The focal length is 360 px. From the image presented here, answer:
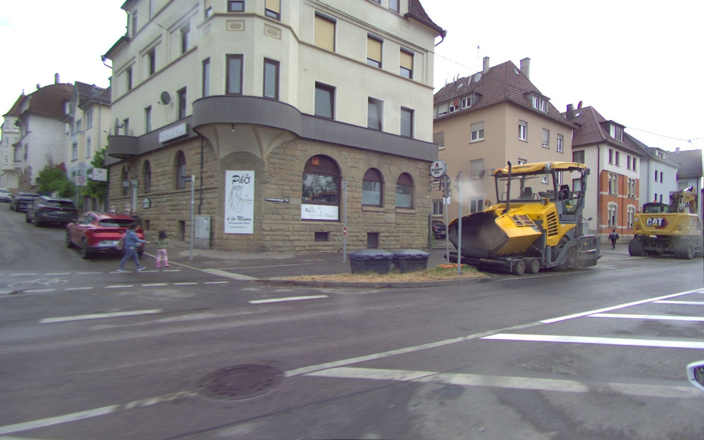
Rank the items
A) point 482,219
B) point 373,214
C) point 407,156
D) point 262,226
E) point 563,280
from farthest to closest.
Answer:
point 407,156 → point 373,214 → point 262,226 → point 482,219 → point 563,280

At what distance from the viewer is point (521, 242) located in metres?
12.3

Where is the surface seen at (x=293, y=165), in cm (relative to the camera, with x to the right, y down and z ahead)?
(-272, -244, 1608)

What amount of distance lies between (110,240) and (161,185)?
779 cm

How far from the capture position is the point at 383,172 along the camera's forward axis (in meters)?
19.2

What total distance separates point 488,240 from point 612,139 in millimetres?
34282

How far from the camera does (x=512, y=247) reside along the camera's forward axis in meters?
12.2

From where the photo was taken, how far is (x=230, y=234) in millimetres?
15249

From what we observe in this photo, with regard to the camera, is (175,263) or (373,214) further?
(373,214)

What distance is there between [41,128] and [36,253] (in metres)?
53.2

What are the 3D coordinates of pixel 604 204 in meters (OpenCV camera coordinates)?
(25.32, -1.81, 36.66)

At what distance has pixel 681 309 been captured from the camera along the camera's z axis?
21.3 feet

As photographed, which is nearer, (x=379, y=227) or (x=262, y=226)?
(x=262, y=226)

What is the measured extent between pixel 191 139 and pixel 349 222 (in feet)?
27.3

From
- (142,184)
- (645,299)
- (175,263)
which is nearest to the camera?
(645,299)

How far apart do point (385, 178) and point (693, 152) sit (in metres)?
70.3

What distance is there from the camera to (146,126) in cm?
2152

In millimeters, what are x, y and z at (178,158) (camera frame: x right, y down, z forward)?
(-8899, -3087, 18236)

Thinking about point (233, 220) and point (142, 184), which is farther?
point (142, 184)

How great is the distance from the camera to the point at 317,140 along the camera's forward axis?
1679cm

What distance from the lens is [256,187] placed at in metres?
15.1

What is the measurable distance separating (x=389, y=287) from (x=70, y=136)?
51.5 m

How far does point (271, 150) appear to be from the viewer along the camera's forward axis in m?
15.5
